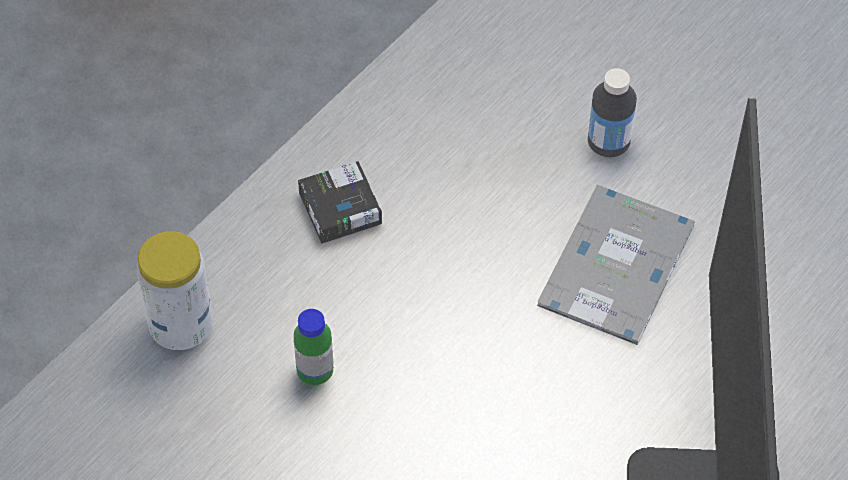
**Question:** What depth would a depth sensor at the camera report for the bottle seen at 313,348? Measure in meters. Return JSON.
**Answer:** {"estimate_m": 2.26}

**Question:** Give the depth of the book seen at 616,264 relative to the camera. Measure in meters. Return JSON.
**Answer:** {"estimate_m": 2.41}

**Question:** quick q: pixel 552,102 under 1 meter from the cam? Return JSON.
**Answer:** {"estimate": false}

**Question:** Estimate depth: the jar seen at 174,290. Measure in meters. Return JSON.
**Answer:** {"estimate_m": 2.24}

**Question:** Distance of pixel 623,300 from the lens? Measure in meters. Return JSON.
**Answer:** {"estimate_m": 2.38}

**Question:** How far does the camera sit from pixel 589,235? Measure in meters. Return JSON.
**Answer:** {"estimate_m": 2.43}

**Question:** what depth is pixel 583,209 at
Measure in meters. Return JSON.
**Answer:** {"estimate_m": 2.47}

**Question:** How far does pixel 203,321 lie from the point of view of this shot? Measure in meters. Return JSON.
**Answer:** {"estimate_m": 2.32}

